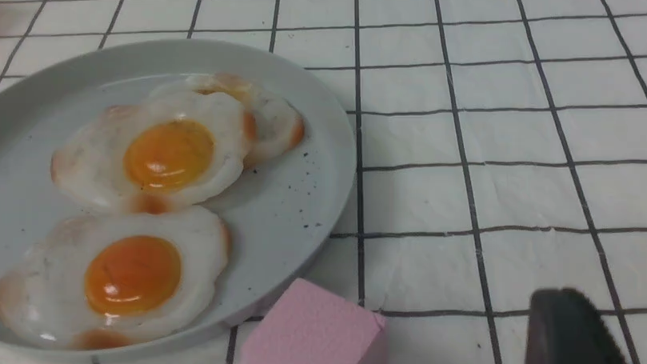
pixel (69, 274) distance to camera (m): 0.286
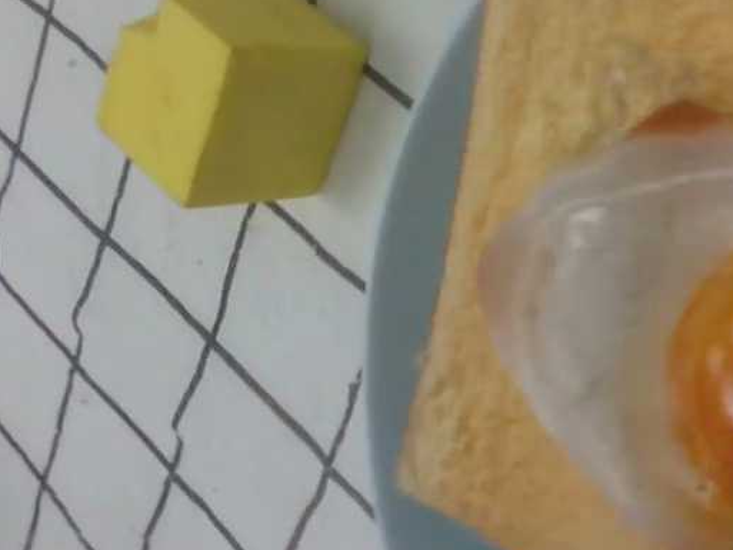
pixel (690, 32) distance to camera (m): 0.174
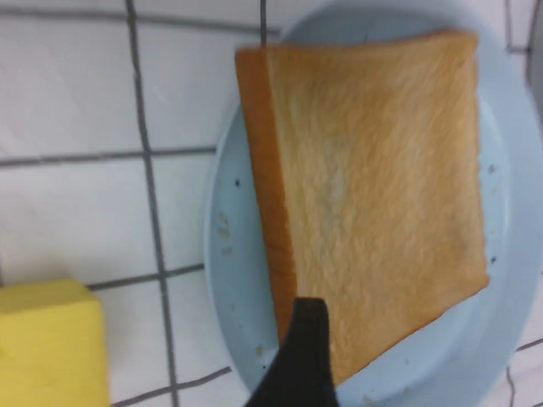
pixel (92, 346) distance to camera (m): 0.128
